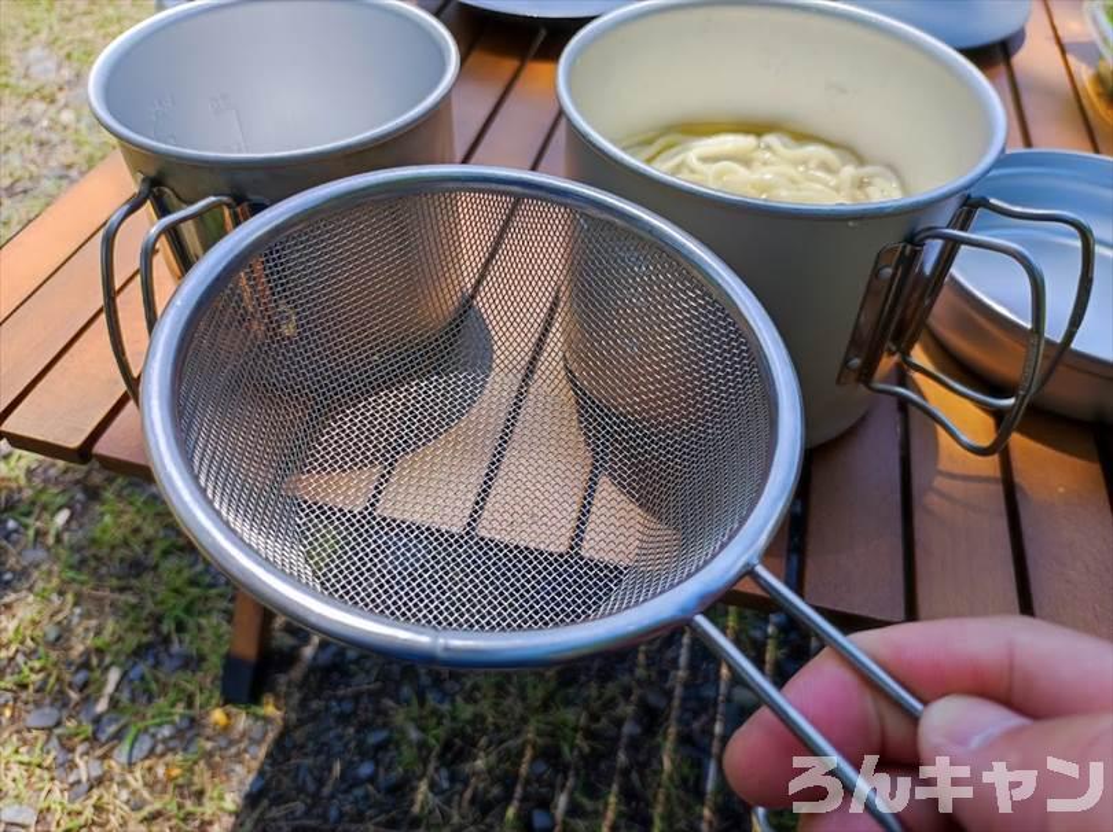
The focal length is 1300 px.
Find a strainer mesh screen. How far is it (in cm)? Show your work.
Position in the image: (474, 412)
Endpoints: (182, 383), (771, 437)
Apparent size = √((771 - 182)² + (437 - 383)²) = 591 px
True size ≈ 12.2 cm
Depth = focal length · true size / apparent size = 1300 · 12.2 / 591 = 26.8 cm
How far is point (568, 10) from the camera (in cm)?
39.1
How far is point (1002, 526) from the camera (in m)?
0.27
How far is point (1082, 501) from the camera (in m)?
0.28
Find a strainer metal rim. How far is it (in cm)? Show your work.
Position in the image: (426, 637)
Endpoints: (146, 390), (794, 483)
Apparent size = √((794 - 146)² + (483 - 390)²) = 655 px
True size ≈ 10.6 cm
Depth = focal length · true size / apparent size = 1300 · 10.6 / 655 = 21.0 cm
